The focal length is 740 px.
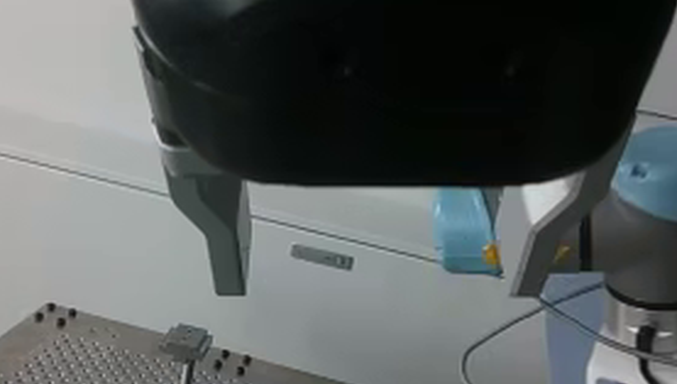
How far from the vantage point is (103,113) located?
5.337 ft

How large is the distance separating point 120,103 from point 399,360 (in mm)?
806

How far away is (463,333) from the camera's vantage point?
1368 mm

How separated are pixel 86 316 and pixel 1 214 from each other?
2.037ft

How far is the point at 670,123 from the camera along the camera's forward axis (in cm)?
143.8

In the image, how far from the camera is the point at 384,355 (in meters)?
1.41

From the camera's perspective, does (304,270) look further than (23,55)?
No

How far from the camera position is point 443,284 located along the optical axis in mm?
1346

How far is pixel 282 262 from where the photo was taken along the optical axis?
4.559 ft

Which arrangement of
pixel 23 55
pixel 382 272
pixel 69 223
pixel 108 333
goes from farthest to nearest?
pixel 23 55 > pixel 69 223 > pixel 382 272 > pixel 108 333

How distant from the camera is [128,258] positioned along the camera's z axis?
1.45m

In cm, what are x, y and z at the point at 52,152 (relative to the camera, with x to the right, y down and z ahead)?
(-56.2, -7.6, 146.1)

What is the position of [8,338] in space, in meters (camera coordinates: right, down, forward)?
(-0.398, 0.177, 0.882)

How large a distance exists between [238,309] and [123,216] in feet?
0.93

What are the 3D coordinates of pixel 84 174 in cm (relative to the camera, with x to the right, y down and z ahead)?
(-48.6, -3.2, 141.7)

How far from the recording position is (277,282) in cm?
140.2

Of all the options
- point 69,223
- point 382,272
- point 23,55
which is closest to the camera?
point 382,272

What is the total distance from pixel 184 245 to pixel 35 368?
592 mm

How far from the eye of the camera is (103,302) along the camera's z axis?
148.8 centimetres

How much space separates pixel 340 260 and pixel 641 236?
90.2cm

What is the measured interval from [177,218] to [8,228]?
36.4 cm

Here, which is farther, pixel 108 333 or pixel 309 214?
pixel 309 214

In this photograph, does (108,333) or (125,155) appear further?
(125,155)
